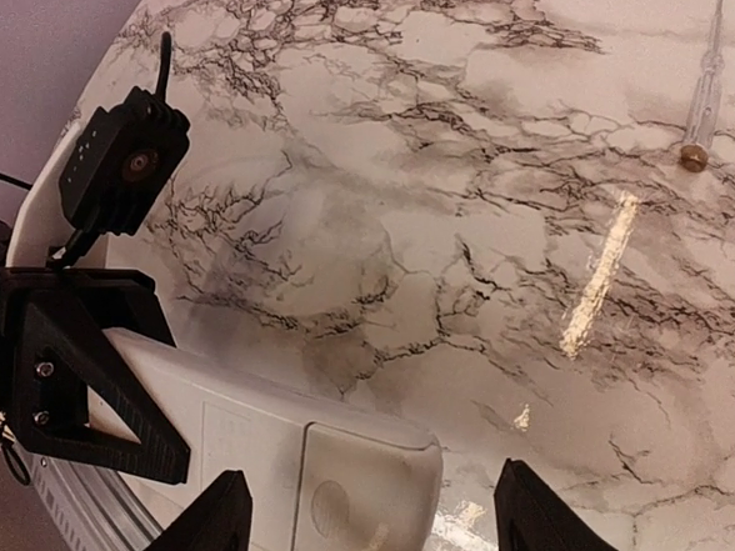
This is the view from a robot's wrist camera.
In camera coordinates, point (628, 266) has a depth of 16.6 cm.
Point (578, 345) lies at roughly 16.8 cm from the camera.
Ranking point (721, 402) and point (274, 547) by depth, the farther comes out as point (721, 402).
The distance from the camera to point (116, 120) comes out to 12.0 cm.
The picture puts point (655, 128) at a depth of 17.0 cm.
